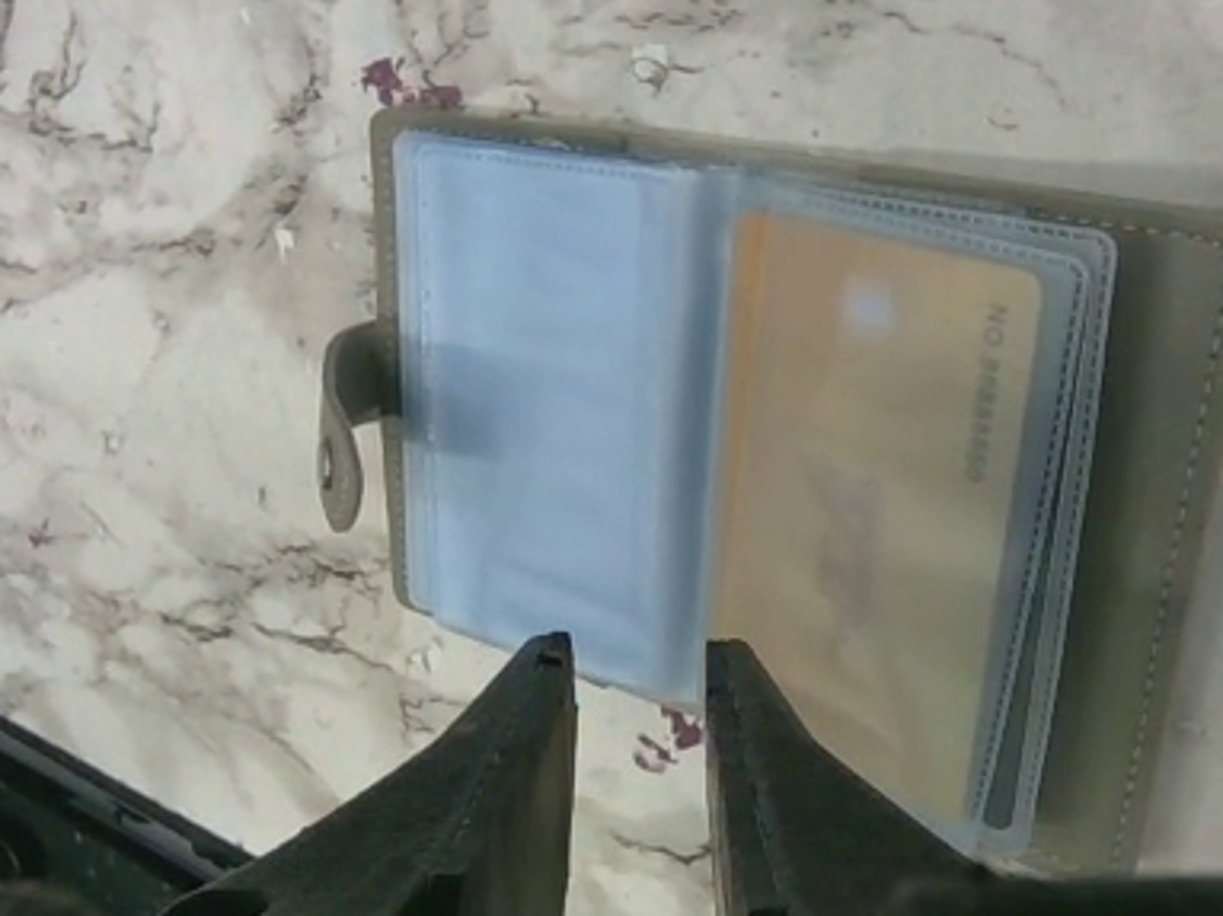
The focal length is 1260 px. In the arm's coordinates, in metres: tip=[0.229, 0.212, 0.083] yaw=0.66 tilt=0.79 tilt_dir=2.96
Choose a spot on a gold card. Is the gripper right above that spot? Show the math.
Gold card: at (879, 352)
Spot straight below the gripper: (861, 532)
Error right in the image ~ 0.001 m
Error up in the image ~ 0.028 m
Image right, in the arm's axes = (cos(yaw), sin(yaw)) = (cos(0.66), sin(0.66)) = (0.790, 0.613)
Image up, in the arm's axes = (-sin(yaw), cos(yaw)) = (-0.613, 0.790)
Move = error right * image right + error up * image up = 0.001 * (0.790, 0.613) + 0.028 * (-0.613, 0.790) = (-0.016, 0.023) m
New position = tip + move = (0.229, 0.212) + (-0.016, 0.023) = (0.213, 0.235) m
Distance to move = sqrt((-0.016)**2 + 0.023**2) = 0.028 m
Lined up (within 0.02 m)? 0.028 >= 0.02, so no
